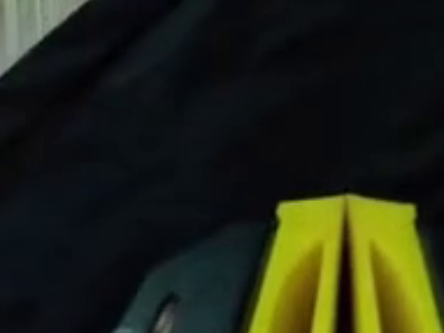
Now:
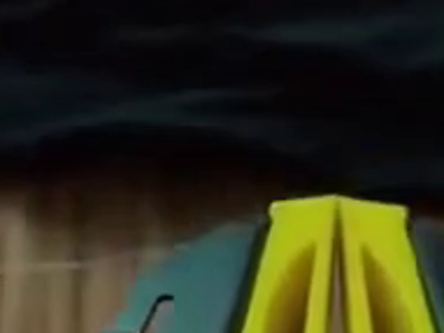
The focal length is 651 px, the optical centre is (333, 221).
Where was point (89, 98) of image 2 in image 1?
out of view
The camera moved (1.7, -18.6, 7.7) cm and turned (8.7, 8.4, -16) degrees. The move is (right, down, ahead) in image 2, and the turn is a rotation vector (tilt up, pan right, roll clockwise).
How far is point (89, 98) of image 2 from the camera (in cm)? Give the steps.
Match in image 1: out of view, so can't triangulate
Estimated depth ≈ 28.6 cm
